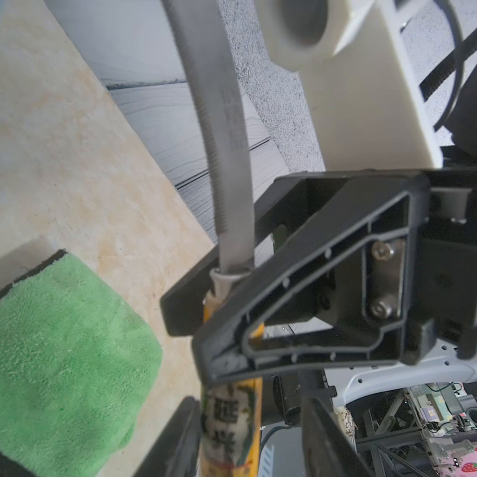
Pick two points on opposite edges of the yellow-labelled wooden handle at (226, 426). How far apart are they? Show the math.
True span ≈ 1.8 cm
Edges: (202, 426), (260, 428)
Span in pixels = sqrt((260 - 202)^2 + (428 - 426)^2) = 58 px
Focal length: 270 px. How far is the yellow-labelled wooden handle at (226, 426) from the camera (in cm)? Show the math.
Depth = focal length * true span / span in pixels = 270 * 1.8 / 58 = 8.4 cm
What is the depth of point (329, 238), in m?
0.08
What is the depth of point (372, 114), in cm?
9.8
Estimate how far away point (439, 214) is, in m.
0.09
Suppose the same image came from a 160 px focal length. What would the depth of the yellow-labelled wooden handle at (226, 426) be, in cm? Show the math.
Depth = focal length * true span / span in pixels = 160 * 1.8 / 58 = 5.0 cm
